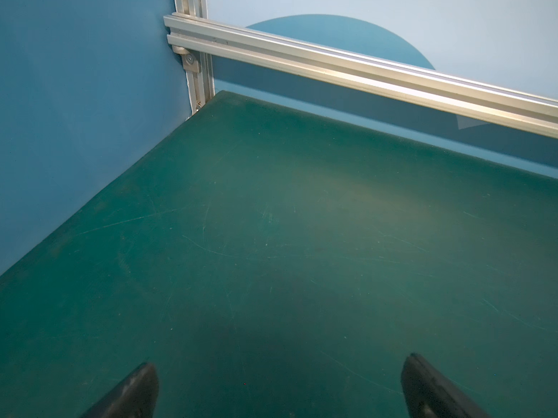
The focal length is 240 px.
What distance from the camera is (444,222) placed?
0.263m

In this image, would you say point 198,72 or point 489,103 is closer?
point 489,103

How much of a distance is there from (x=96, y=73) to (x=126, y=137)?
0.217ft

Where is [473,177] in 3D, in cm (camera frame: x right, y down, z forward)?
(25.9, -3.8, 32.4)

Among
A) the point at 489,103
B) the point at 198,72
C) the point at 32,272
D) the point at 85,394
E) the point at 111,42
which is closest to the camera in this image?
the point at 85,394

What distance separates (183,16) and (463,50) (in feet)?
1.166

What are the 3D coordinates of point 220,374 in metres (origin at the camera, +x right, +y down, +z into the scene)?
(-0.038, 0.101, 0.151)

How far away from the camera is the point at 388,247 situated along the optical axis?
0.765 feet

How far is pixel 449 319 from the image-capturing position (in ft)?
0.630

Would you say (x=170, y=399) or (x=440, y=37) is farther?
(x=440, y=37)

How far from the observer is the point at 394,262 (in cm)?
22.2

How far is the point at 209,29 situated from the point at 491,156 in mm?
426

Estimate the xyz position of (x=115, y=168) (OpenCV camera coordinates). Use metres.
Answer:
(-0.193, -0.044, 0.285)

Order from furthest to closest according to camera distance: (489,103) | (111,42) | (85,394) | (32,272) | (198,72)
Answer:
(198,72), (489,103), (111,42), (32,272), (85,394)

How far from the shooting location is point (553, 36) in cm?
27.5

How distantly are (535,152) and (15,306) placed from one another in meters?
0.581

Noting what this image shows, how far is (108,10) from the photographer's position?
25.3 cm

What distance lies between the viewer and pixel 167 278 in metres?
0.190

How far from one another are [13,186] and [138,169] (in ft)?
0.325

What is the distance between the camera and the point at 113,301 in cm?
17.5

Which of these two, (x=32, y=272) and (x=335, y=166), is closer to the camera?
(x=32, y=272)

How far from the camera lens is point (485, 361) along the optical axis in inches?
6.81

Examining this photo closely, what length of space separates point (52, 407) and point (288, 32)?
1.394 ft
